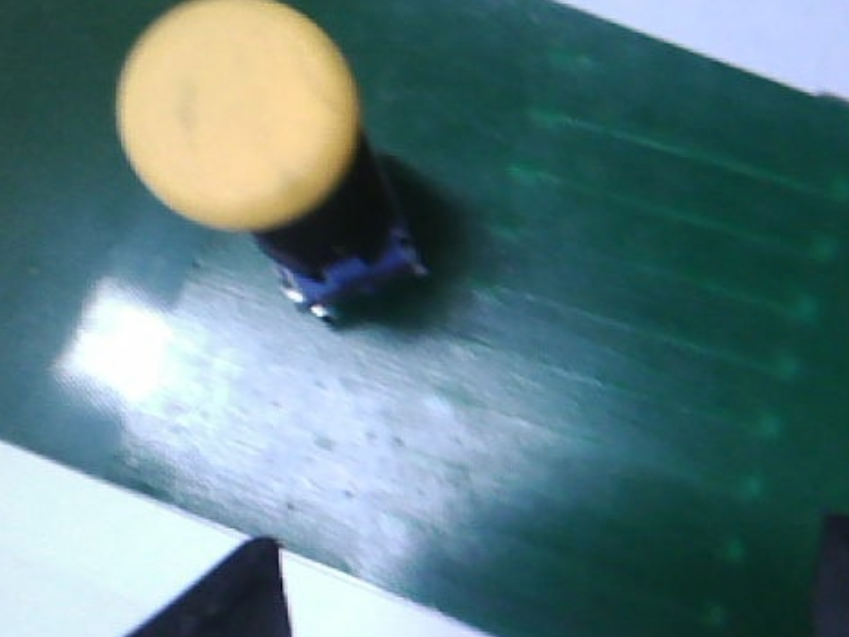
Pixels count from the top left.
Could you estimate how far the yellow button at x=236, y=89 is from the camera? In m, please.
0.134
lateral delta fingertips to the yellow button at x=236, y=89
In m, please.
0.049 to the left
